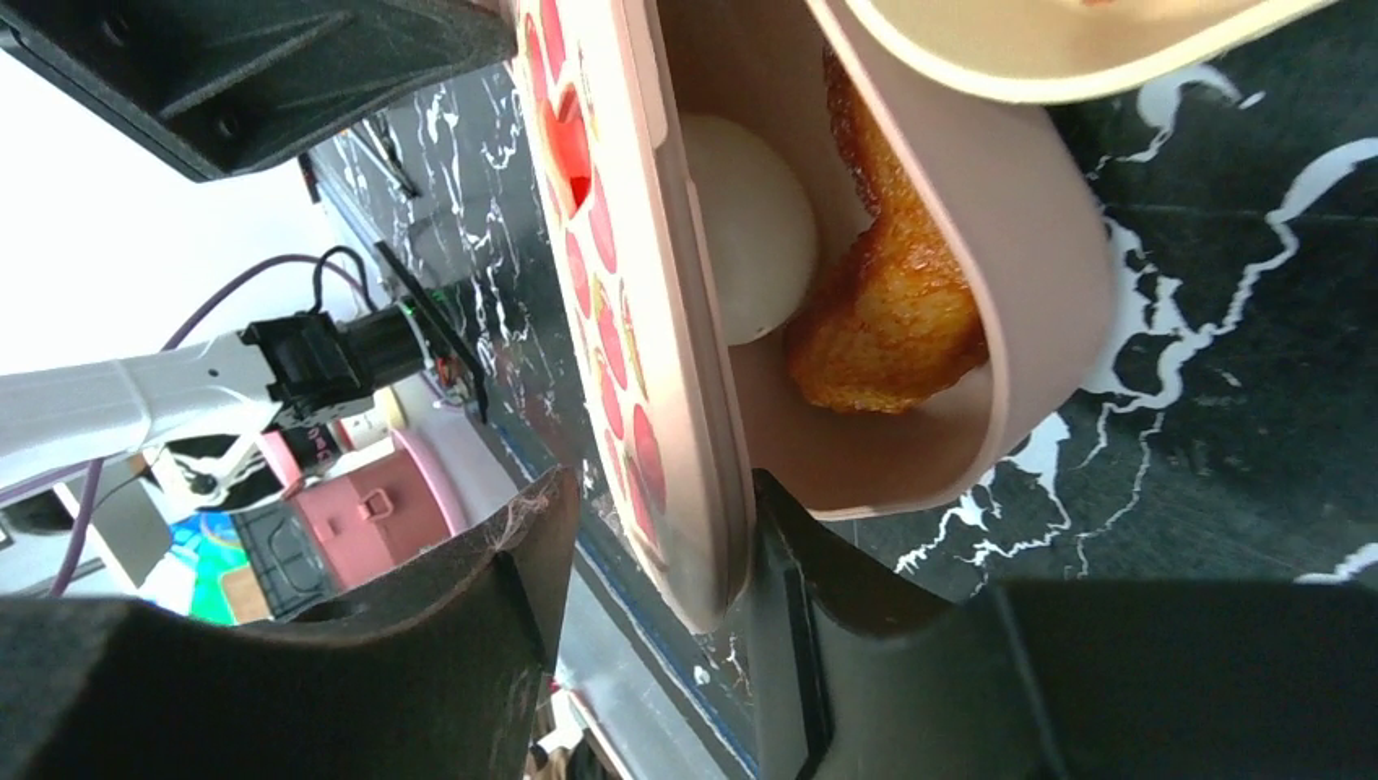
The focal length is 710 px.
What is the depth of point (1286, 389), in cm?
11.5
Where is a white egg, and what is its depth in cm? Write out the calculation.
Position in the image: (753, 202)
Edges: (736, 123), (779, 325)
Span in pixels = sqrt((779 - 736)**2 + (325 - 123)**2) = 207 px
Physical span ~ 5.0 cm
Distance = focal length * physical span / span in pixels = 710 * 5.0 / 207 = 17.1 cm
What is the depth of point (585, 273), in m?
0.145
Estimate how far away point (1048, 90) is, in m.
0.082
